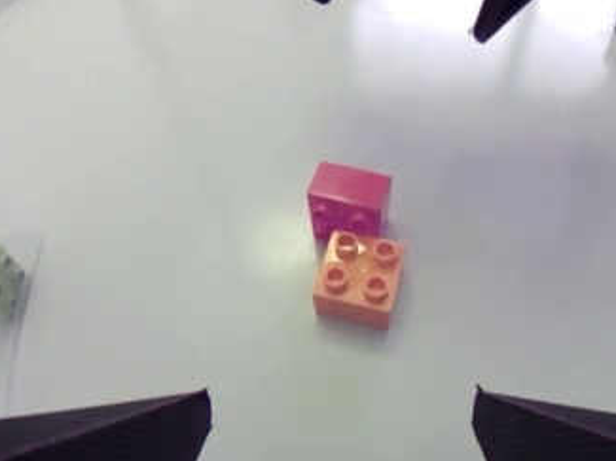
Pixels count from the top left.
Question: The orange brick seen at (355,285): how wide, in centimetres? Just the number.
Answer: 3.0

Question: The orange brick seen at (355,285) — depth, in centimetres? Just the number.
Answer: 16.6

